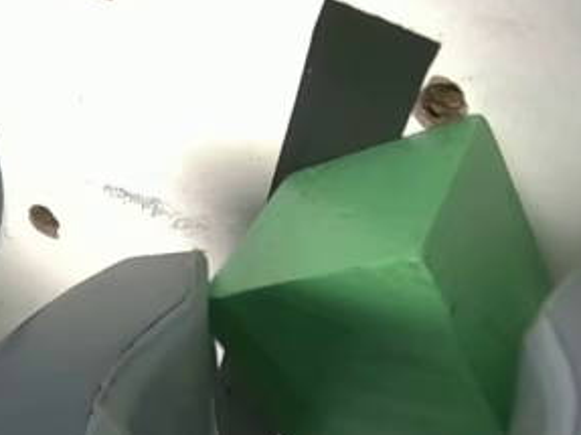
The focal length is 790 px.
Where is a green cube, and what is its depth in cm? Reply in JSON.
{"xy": [379, 298], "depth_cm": 10.7}
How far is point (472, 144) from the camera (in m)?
0.12
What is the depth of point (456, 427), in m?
0.11
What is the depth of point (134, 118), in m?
0.16
